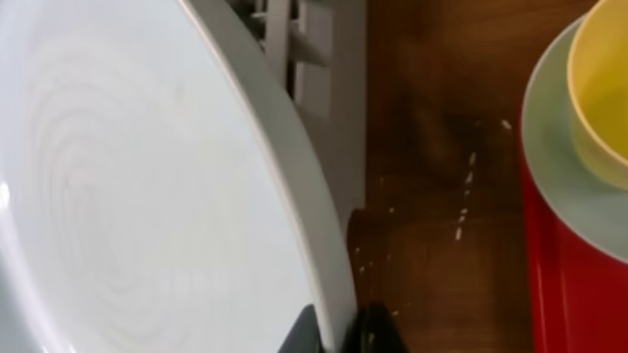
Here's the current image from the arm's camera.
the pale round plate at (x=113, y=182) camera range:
0.16 metres
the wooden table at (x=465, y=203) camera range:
0.27 metres
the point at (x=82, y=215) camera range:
0.17 metres
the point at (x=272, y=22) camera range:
0.21 metres
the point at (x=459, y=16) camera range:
0.29 metres
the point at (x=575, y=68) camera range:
0.18 metres
